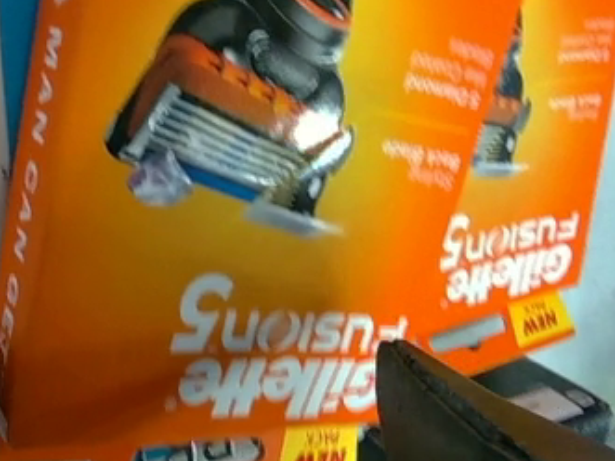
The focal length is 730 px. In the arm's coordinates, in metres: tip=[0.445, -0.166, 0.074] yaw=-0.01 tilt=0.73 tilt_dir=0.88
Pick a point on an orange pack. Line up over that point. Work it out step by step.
Orange pack: at (248, 147)
Going straight down, the gripper lands at: (181, 350)
Offset right in the image ~ 0.013 m
Offset up in the image ~ 0.041 m
Image right, in the arm's axes = (cos(yaw), sin(yaw)) = (cos(-0.01), sin(-0.01)) = (1.000, -0.010)
Image up, in the arm's axes = (-sin(yaw), cos(yaw)) = (0.010, 1.000)
Move = offset right * image right + offset up * image up = 0.013 * (1.000, -0.010) + 0.041 * (0.010, 1.000) = (0.013, 0.041) m
New position = tip + move = (0.445, -0.166) + (0.013, 0.041) = (0.458, -0.125) m
Distance to move = sqrt(0.013**2 + 0.041**2) = 0.043 m
Lined up to begin with (within 0.02 m)? 0.043 >= 0.02, so no
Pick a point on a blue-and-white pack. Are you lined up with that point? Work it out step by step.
Blue-and-white pack: at (12, 17)
Going straight down, the gripper lands at: (181, 350)
Offset right in the image ~ -0.025 m
Offset up in the image ~ 0.065 m
Image right, in the arm's axes = (cos(yaw), sin(yaw)) = (cos(-0.01), sin(-0.01)) = (1.000, -0.010)
Image up, in the arm's axes = (-sin(yaw), cos(yaw)) = (0.010, 1.000)
Move = offset right * image right + offset up * image up = -0.025 * (1.000, -0.010) + 0.065 * (0.010, 1.000) = (-0.024, 0.065) m
New position = tip + move = (0.445, -0.166) + (-0.024, 0.065) = (0.421, -0.101) m
Distance to move = sqrt((-0.024)**2 + 0.065**2) = 0.069 m
Lined up (within 0.02 m)? 0.069 >= 0.02, so no
